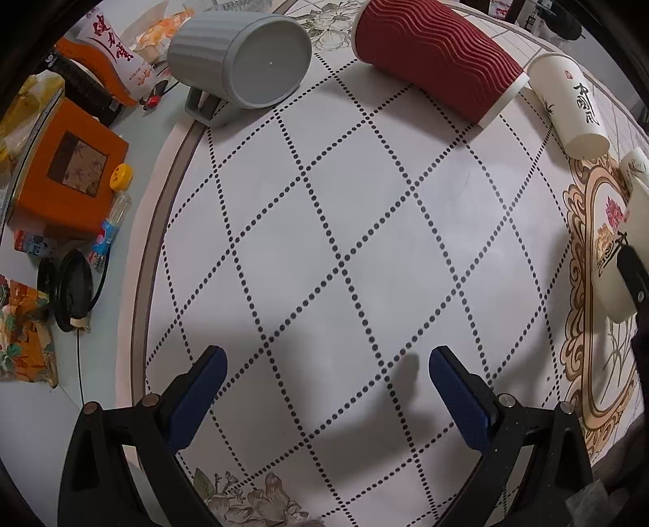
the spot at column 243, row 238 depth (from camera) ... 15 centimetres
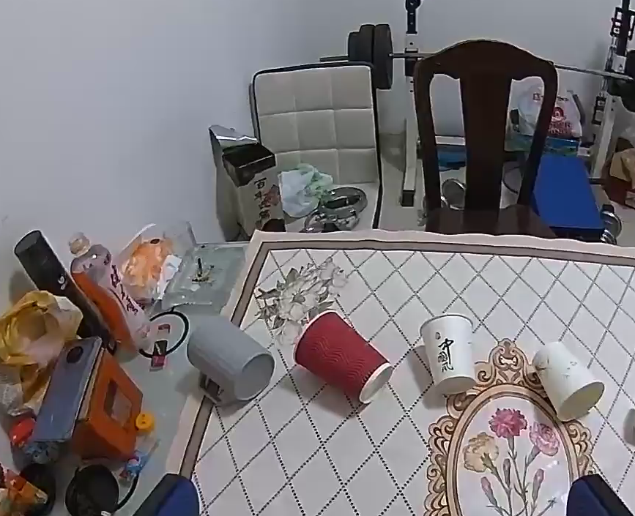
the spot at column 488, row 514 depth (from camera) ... 42 centimetres
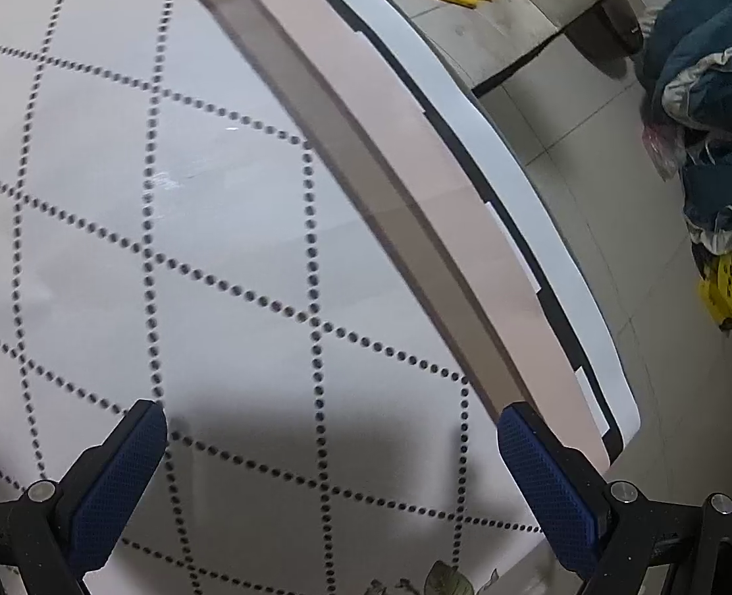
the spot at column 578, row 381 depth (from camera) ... 17 centimetres
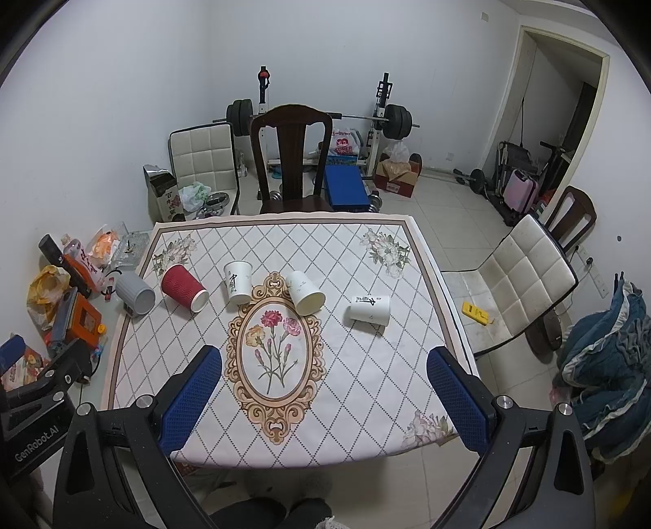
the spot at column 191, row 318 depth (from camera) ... 55 centimetres
